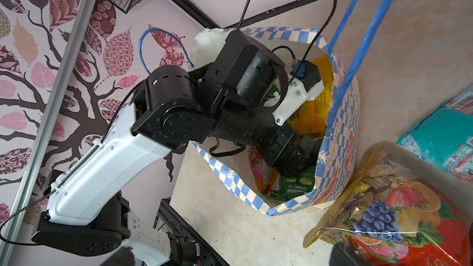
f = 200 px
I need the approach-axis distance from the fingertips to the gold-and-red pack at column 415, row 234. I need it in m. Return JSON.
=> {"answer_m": 0.112}
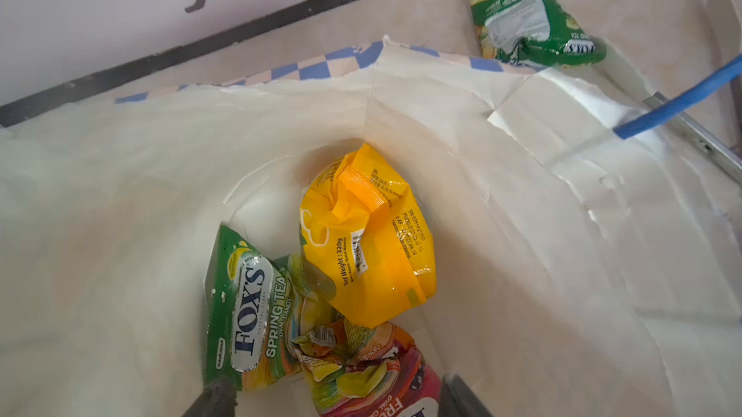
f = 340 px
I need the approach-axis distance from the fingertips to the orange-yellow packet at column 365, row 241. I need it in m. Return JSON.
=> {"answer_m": 0.172}
